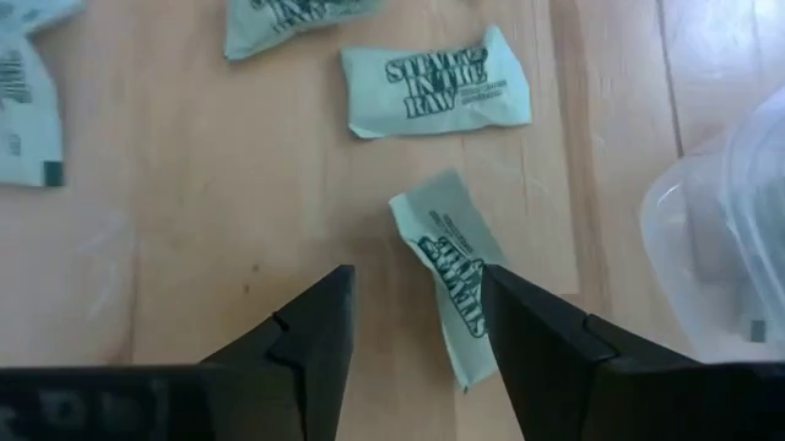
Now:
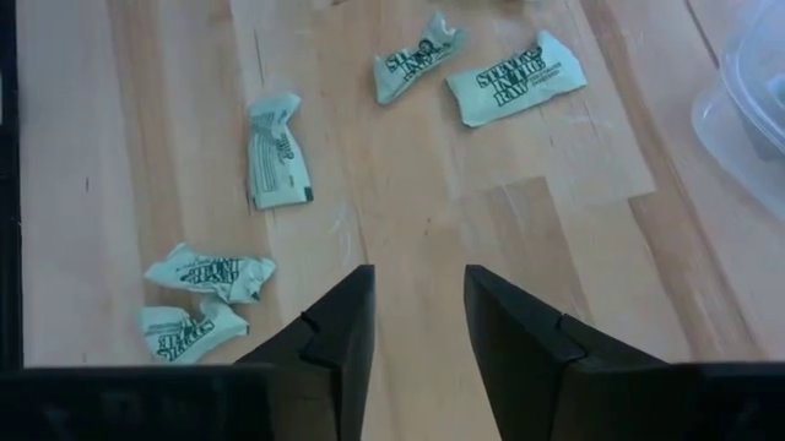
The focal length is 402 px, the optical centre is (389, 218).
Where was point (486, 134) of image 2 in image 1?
[379, 153]
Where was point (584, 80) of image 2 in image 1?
[529, 116]
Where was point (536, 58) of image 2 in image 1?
[477, 63]
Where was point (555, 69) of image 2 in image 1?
[497, 88]
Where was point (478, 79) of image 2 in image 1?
[389, 67]
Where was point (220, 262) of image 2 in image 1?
out of view
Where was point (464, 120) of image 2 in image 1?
[351, 124]
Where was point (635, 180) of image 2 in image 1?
[557, 273]
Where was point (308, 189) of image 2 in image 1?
[55, 165]
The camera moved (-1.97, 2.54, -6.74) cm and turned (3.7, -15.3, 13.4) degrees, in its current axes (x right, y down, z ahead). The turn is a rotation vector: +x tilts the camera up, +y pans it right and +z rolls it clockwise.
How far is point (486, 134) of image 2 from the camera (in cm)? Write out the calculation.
Same point in image 1: (379, 153)
Lens distortion: small
Corrected for the turn = (379, 153) rotated by (-3.7, 15.3, -13.4) degrees = (475, 169)
Disparity in y = 169 - 134 = 35 px
Pixels from centre = 169 - 218 = -49 px
Depth = (focal length * move down - pixels from centre * move ahead) / disparity = (402 * 2.54 - (-49) * (-6.74)) / 35 = (1021.08 - 330.26) / 35 = 690.82 / 35 = 19.7 cm
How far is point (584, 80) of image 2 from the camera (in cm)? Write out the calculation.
Same point in image 1: (529, 116)
Lens distortion: small
Corrected for the turn = (529, 116) rotated by (-3.7, 15.3, -13.4) degrees = (630, 85)
Disparity in x = 630 - 584 = 46 px
Pixels from centre = 630 - 389 = 241 px
Depth = (focal length * move right - pixels from centre * move ahead) / disparity = (402 * (-1.97) - 241 * (-6.74)) / 46 = (-791.94 - (-1624.34)) / 46 = 832.4 / 46 = 18.1 cm
